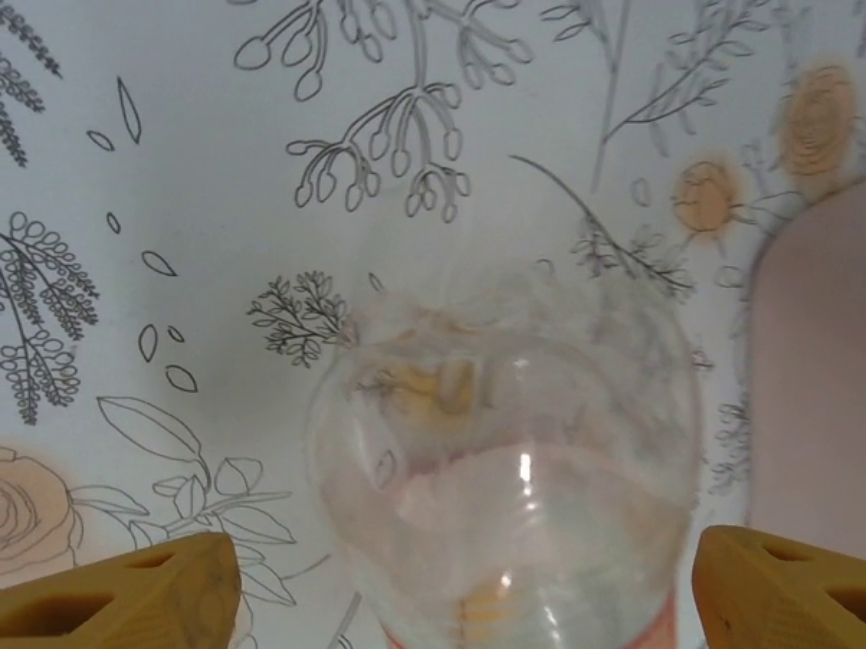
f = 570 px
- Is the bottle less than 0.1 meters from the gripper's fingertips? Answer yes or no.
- yes
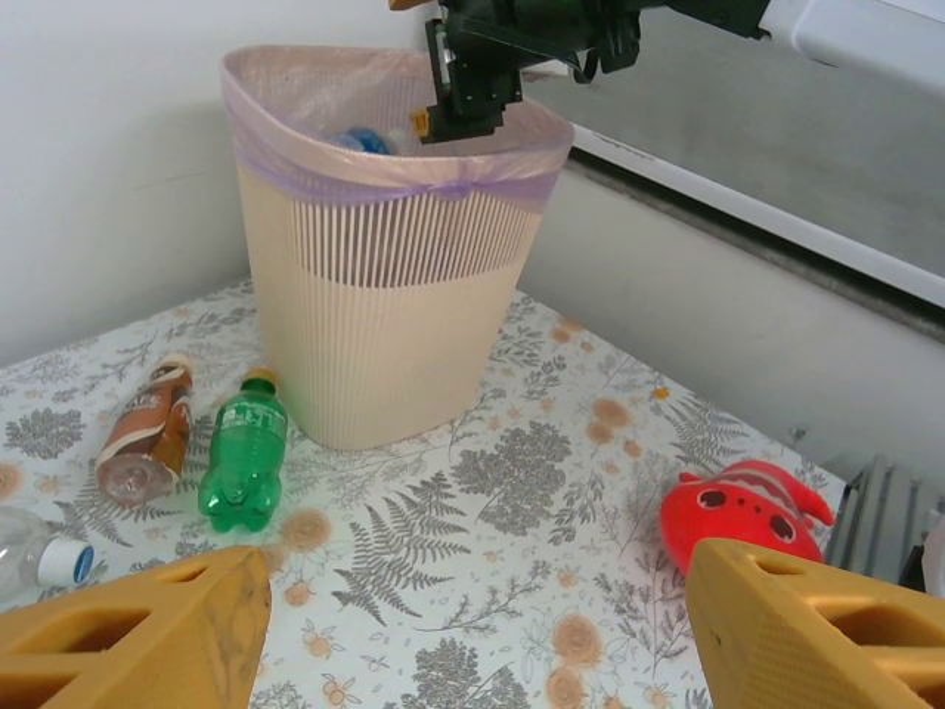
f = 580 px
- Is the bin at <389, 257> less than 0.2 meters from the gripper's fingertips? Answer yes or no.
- no
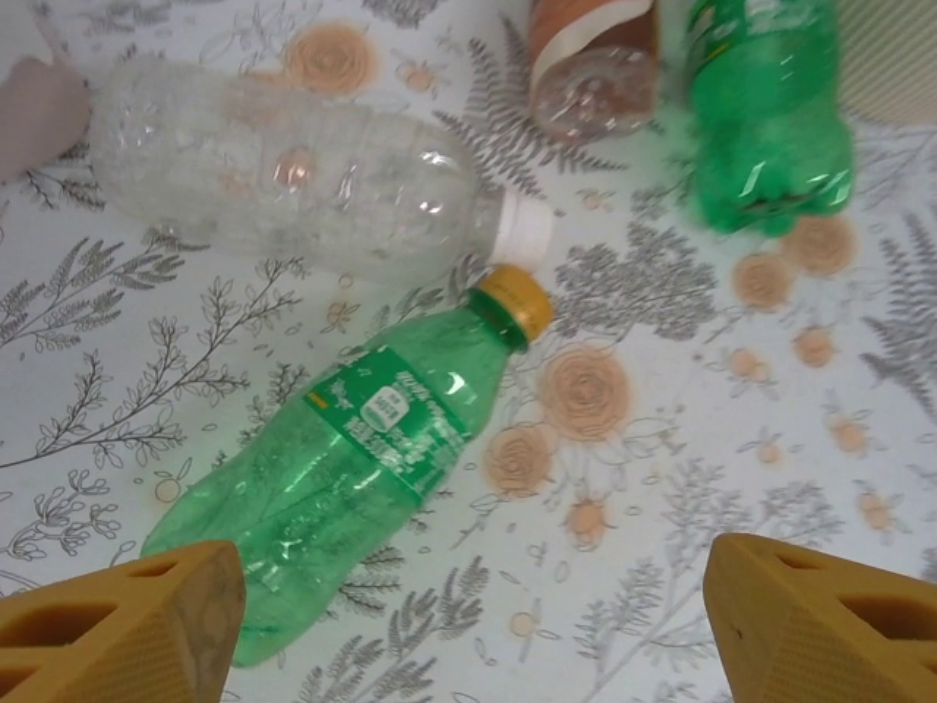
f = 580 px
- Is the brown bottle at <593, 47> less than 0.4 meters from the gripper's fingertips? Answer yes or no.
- yes
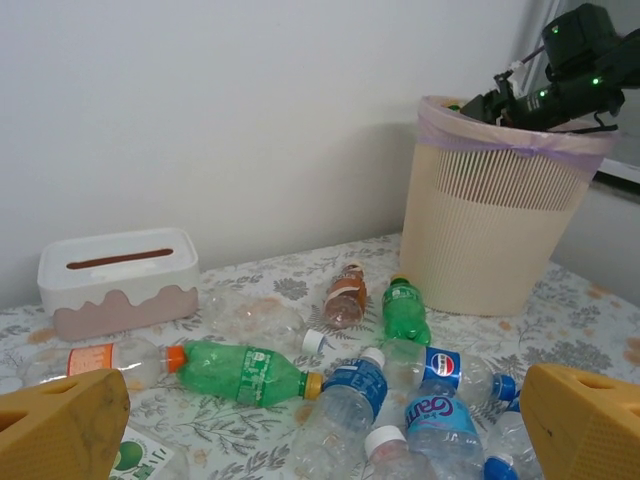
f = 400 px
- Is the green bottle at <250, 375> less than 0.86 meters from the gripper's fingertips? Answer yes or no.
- yes
